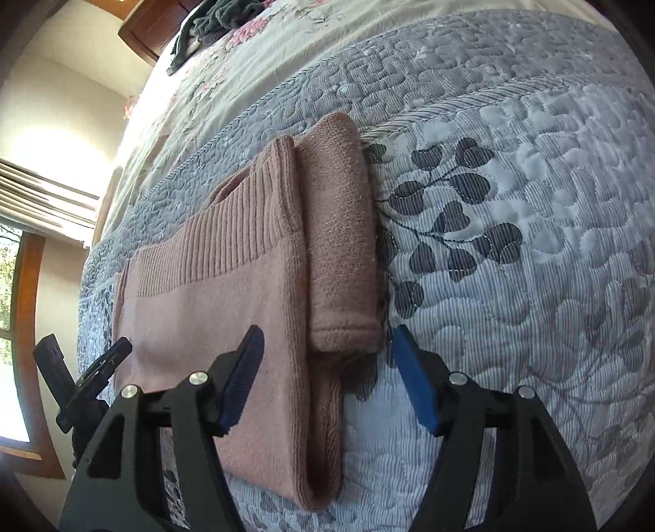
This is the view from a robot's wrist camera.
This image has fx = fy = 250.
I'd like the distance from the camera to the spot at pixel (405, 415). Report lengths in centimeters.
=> 10.8
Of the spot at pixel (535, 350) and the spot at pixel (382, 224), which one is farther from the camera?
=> spot at pixel (382, 224)
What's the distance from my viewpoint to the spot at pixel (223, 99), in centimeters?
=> 35.4
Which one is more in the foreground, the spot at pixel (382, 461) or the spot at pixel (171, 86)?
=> spot at pixel (382, 461)
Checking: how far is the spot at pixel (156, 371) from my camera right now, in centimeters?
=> 24.5
